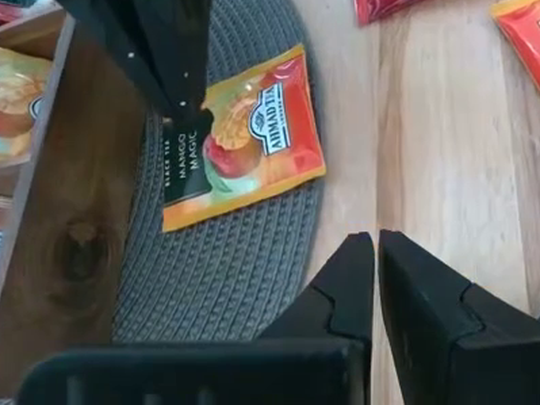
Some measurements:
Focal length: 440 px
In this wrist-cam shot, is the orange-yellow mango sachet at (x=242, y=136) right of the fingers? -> Nope
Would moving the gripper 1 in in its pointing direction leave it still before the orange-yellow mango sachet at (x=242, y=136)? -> Yep
